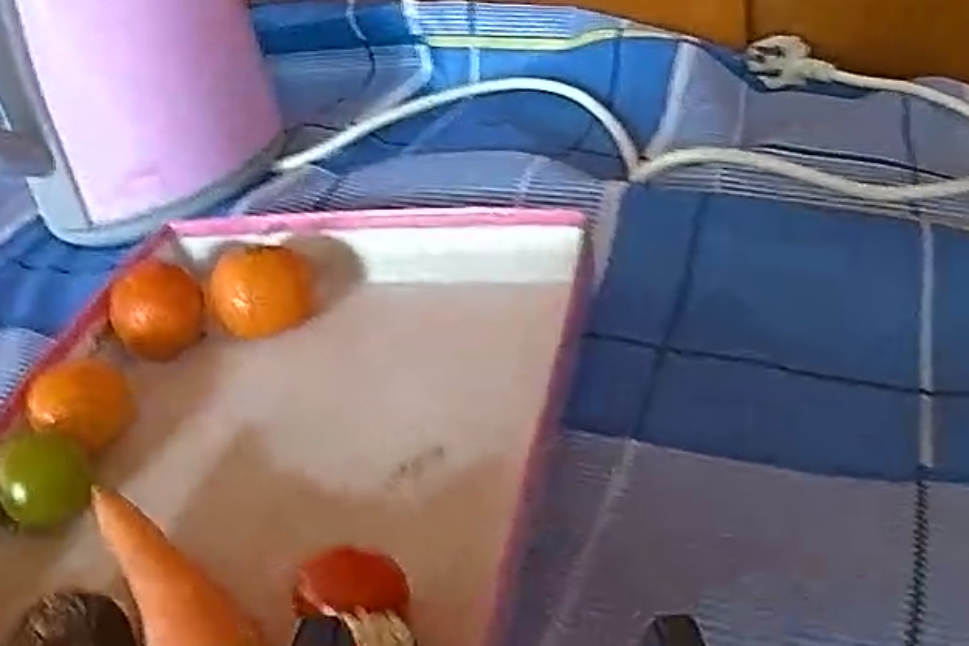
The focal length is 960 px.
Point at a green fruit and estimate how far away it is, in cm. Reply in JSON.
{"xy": [39, 479], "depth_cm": 28.3}
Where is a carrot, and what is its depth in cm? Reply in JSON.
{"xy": [184, 600], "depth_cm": 23.3}
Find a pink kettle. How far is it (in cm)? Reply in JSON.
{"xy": [83, 2], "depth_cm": 38.6}
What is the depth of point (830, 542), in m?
0.263
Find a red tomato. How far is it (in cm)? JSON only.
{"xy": [350, 580], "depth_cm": 23.4}
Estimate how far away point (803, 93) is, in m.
0.490
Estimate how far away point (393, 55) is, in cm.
57.9
